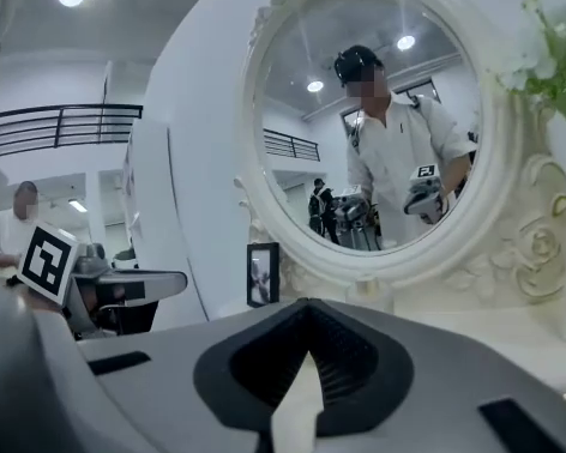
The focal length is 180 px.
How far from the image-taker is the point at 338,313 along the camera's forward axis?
0.281 feet

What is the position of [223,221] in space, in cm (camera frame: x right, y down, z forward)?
(-23.9, -2.0, 72.3)

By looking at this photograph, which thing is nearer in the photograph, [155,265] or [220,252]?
[220,252]

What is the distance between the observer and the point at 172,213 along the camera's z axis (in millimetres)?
1181

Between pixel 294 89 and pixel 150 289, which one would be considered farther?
pixel 294 89

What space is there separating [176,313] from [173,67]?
1.820 m

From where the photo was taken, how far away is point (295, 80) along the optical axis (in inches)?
13.90

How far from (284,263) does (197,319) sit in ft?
3.831

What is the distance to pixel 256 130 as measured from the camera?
446 mm

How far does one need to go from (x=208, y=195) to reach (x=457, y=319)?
2.921 ft

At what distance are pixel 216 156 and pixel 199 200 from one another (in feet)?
0.948

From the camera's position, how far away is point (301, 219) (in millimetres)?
411

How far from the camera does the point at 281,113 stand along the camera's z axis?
1.320 ft

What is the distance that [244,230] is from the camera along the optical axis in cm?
62.8

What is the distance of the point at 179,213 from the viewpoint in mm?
1185

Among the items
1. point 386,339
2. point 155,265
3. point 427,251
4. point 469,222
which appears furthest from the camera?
point 155,265

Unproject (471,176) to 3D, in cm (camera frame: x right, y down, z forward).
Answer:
(24.6, -6.3, 15.8)

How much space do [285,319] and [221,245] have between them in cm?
74.9

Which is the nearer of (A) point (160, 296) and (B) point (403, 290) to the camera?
(A) point (160, 296)

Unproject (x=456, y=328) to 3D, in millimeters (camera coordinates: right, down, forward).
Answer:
(234, 151, 168)

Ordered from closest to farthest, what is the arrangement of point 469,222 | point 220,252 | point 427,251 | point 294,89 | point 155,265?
point 469,222
point 427,251
point 294,89
point 220,252
point 155,265

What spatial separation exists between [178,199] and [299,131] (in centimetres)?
107.5

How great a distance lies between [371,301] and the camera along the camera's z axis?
0.209 m
